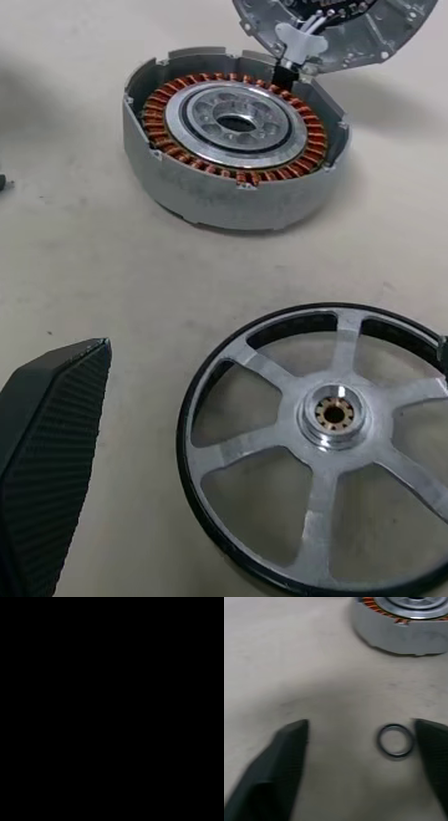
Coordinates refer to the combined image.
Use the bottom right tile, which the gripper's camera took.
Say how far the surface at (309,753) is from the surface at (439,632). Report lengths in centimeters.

10.7 cm

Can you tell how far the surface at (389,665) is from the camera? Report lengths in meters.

0.128 m

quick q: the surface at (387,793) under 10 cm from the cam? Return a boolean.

true

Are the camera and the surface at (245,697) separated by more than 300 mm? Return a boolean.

false

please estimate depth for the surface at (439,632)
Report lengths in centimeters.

11.1 cm

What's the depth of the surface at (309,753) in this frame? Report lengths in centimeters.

9.9 cm

